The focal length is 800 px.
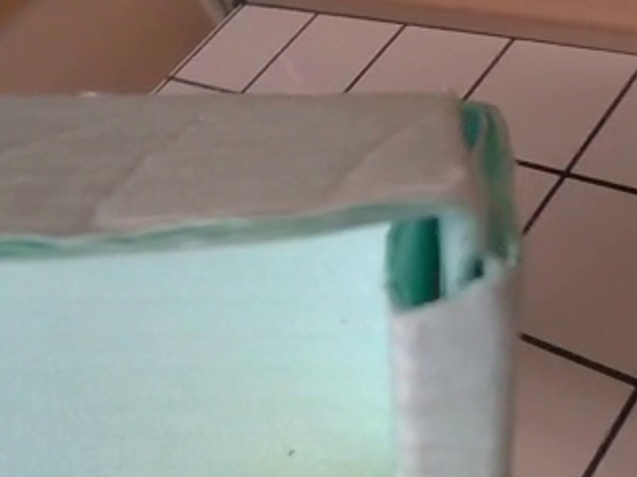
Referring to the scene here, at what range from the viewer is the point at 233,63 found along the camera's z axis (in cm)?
68.3

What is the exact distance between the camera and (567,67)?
48.5 centimetres

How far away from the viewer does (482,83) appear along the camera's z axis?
0.514m

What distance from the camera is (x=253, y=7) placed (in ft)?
2.414

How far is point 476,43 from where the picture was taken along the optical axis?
0.546 meters

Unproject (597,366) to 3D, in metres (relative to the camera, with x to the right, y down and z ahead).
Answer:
(0.126, 0.058, 0.346)

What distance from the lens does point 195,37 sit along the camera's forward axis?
0.802 m

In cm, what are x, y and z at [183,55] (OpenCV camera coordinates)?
(-12.3, -17.0, 78.6)

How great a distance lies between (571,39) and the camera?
503 mm

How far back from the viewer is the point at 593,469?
31.8 centimetres

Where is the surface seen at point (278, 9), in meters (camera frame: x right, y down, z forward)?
(-0.032, -0.196, 0.712)

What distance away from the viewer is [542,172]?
438 mm
